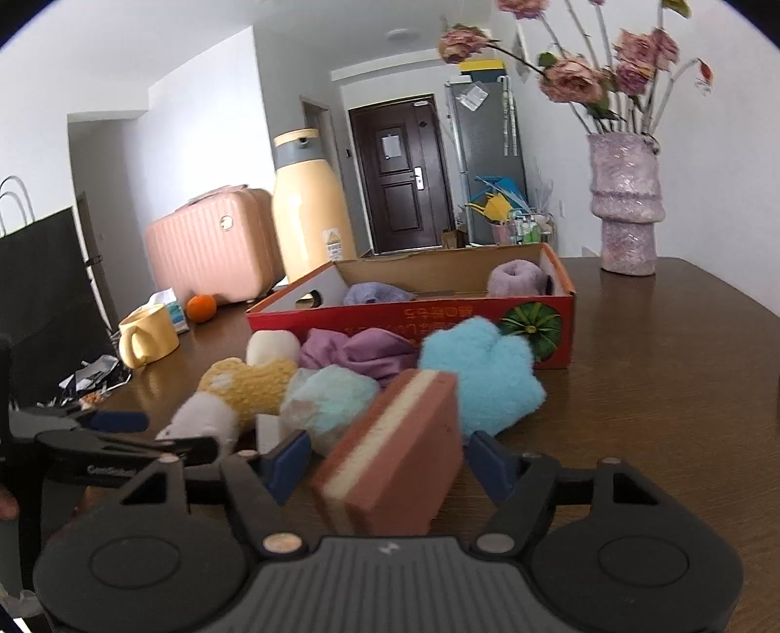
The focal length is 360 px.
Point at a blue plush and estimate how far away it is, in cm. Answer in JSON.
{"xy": [499, 390], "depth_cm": 22.8}
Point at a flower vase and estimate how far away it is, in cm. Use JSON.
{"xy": [624, 161], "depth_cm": 41.8}
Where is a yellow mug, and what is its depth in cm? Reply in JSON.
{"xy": [150, 337], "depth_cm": 49.1}
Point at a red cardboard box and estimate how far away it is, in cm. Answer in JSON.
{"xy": [448, 282], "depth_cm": 51.8}
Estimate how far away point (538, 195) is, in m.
2.255
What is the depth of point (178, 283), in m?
0.697
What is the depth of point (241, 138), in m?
2.453
